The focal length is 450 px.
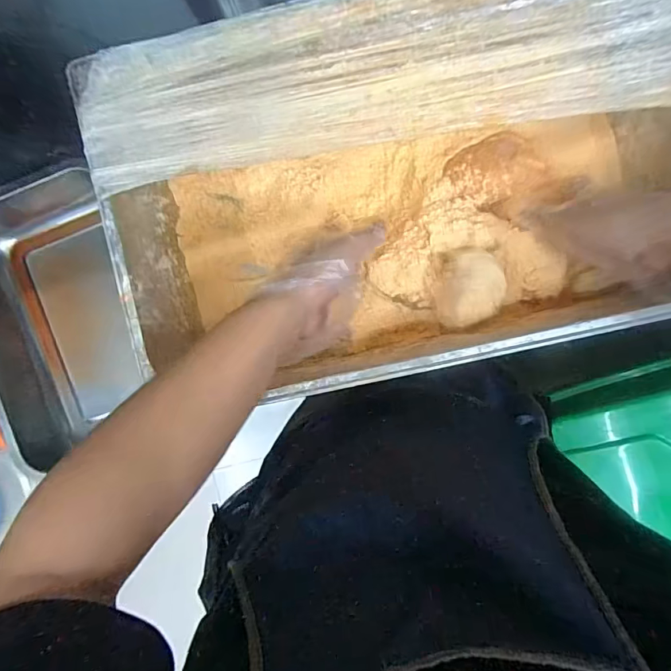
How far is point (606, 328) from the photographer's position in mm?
371

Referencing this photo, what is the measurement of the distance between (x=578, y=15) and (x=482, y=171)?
0.148 m

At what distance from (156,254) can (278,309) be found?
17.6 cm

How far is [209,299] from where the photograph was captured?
51.4 centimetres

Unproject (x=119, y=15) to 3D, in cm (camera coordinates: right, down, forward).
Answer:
(-35.9, -52.9, 75.6)

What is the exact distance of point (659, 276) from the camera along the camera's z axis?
0.365 m

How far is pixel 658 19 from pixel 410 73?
0.195 m

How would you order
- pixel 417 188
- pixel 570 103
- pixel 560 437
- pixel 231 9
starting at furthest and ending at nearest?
1. pixel 560 437
2. pixel 231 9
3. pixel 417 188
4. pixel 570 103

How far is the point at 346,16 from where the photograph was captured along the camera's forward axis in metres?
0.368

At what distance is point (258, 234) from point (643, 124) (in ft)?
1.323

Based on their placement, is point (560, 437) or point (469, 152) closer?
point (469, 152)

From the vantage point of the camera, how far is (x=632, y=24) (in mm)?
356

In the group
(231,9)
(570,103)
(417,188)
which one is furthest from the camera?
(231,9)

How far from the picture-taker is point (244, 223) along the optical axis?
514mm

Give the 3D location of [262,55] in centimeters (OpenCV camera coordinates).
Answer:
(-6.0, -23.0, 37.3)

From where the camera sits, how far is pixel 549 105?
365mm

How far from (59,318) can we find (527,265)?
530 mm

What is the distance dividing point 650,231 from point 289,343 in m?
0.299

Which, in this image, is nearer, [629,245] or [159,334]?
[629,245]

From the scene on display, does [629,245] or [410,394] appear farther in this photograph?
[410,394]

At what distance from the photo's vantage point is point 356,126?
14.74 inches

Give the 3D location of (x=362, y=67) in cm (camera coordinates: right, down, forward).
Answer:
(2.1, -21.7, 36.8)

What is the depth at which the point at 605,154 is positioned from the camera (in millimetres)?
474
